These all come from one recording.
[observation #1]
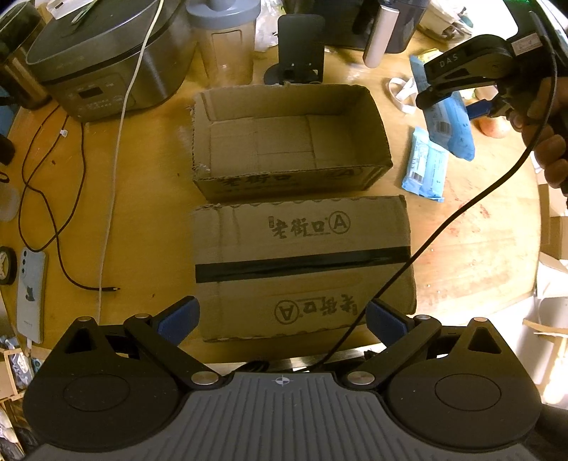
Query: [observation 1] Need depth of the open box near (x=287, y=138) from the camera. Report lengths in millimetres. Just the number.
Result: 357
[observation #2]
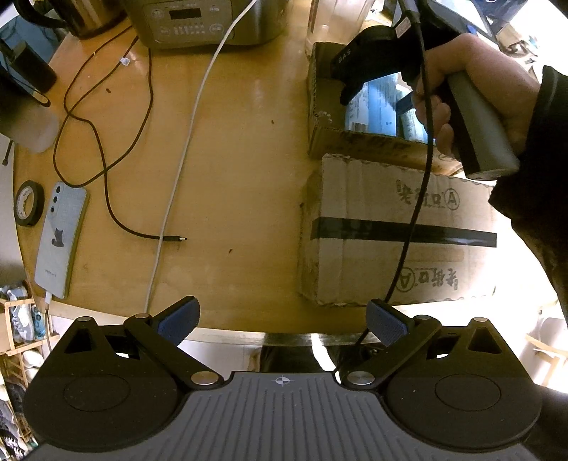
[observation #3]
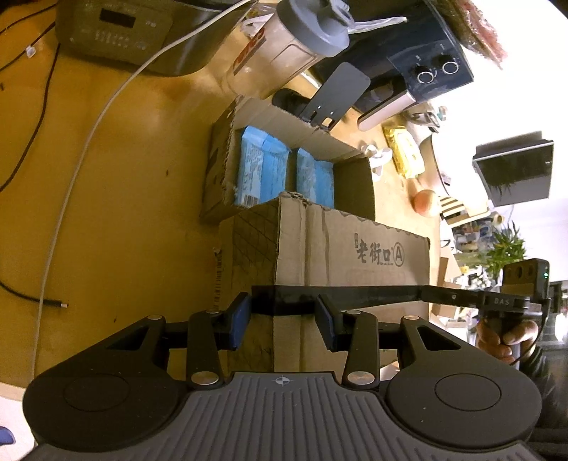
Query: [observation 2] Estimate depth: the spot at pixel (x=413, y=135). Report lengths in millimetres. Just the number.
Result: 293
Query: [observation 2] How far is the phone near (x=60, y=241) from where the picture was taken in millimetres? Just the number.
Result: 267
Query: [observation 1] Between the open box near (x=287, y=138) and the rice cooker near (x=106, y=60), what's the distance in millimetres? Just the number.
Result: 270
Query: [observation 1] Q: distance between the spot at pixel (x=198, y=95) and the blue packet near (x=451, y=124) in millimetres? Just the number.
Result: 296
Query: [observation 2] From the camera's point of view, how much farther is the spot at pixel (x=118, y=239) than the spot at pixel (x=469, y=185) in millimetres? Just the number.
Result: 53
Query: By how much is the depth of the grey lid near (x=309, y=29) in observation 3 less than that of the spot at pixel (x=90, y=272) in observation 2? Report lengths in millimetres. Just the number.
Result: 85
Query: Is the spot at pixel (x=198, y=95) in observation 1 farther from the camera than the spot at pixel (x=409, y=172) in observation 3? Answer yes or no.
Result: no
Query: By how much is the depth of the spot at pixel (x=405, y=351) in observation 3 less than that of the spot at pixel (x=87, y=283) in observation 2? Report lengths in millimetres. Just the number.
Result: 201
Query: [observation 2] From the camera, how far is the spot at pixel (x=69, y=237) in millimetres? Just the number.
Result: 269
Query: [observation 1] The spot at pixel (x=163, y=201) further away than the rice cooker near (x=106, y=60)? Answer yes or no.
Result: yes
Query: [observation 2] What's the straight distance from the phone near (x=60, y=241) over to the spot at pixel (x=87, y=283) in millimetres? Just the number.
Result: 72
